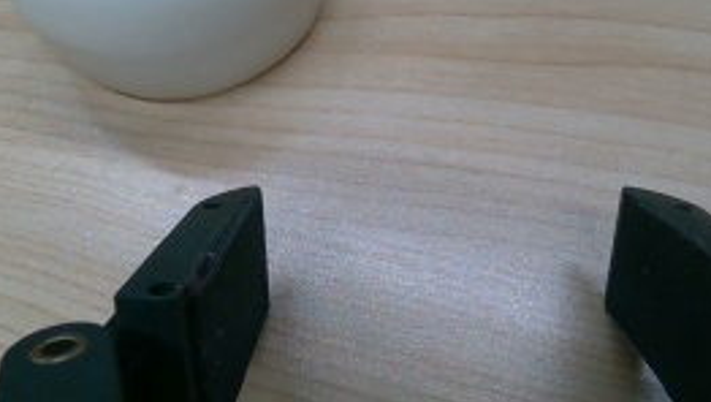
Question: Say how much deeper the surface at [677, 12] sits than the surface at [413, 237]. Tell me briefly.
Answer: My estimate is 2.6 centimetres.

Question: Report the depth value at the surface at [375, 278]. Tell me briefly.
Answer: Roughly 10.8 centimetres from the viewpoint.

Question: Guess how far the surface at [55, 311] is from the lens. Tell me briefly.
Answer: About 10.9 centimetres from the camera.

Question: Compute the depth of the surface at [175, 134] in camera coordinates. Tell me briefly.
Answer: 12.7 centimetres from the camera.

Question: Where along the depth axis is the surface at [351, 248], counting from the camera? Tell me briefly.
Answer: That's 11.2 centimetres.

